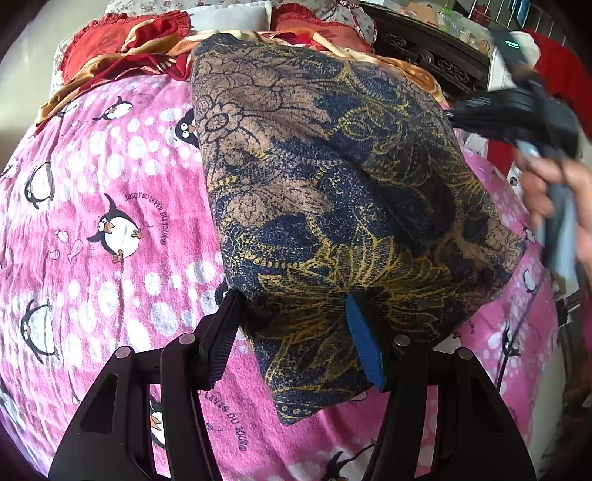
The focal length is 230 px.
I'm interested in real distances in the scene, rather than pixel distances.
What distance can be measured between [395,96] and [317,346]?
0.610ft

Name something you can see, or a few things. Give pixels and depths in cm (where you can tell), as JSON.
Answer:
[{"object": "patterned garment", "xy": [325, 191], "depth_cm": 11.3}, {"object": "pink penguin blanket", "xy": [92, 206]}]

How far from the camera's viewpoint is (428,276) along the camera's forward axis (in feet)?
0.381

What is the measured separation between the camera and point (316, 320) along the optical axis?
0.349 feet

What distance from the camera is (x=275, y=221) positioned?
0.109 m

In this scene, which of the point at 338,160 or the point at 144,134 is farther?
the point at 144,134

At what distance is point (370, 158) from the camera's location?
127 millimetres

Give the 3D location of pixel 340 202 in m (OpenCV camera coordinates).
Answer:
(0.024, -0.020, 0.113)

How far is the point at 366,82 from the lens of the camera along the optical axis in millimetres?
143

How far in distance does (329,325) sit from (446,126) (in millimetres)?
185

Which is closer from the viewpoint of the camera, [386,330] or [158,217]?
[386,330]

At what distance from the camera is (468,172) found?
138 mm

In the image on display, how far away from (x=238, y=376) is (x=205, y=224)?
0.097 m

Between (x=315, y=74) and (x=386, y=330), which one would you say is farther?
(x=315, y=74)

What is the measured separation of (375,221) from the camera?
0.368ft

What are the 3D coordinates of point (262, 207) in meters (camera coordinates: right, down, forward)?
(-0.015, -0.017, 0.110)

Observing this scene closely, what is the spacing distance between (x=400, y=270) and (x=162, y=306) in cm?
13.9

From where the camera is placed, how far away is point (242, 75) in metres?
0.126
